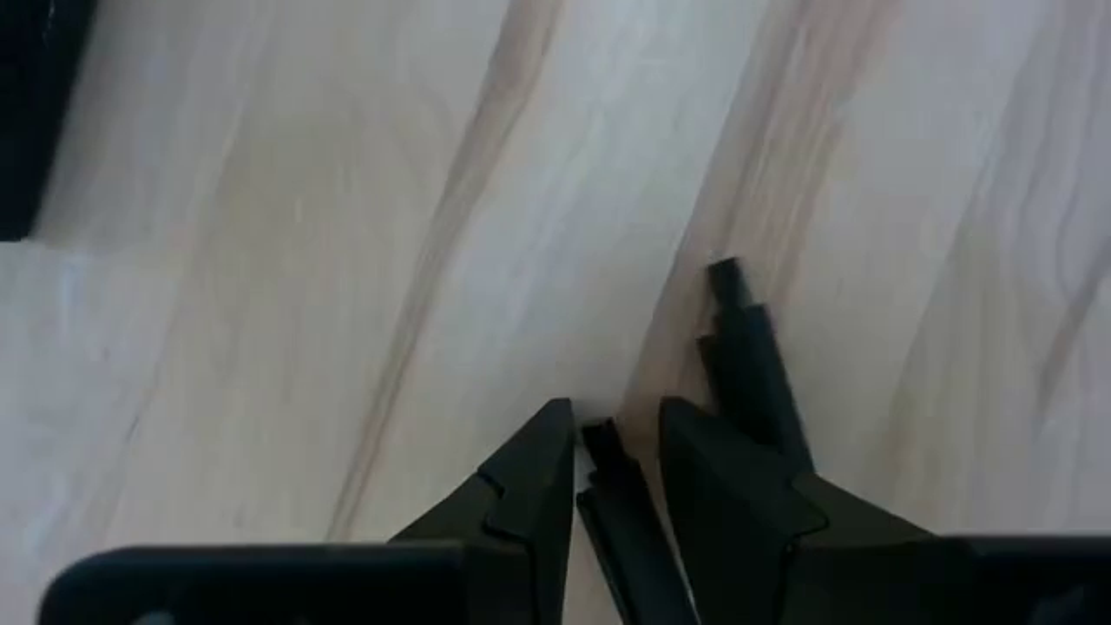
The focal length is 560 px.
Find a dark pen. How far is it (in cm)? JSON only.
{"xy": [611, 504], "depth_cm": 9.3}
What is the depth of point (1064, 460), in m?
0.09
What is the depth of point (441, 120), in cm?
9.8
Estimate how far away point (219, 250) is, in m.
0.10
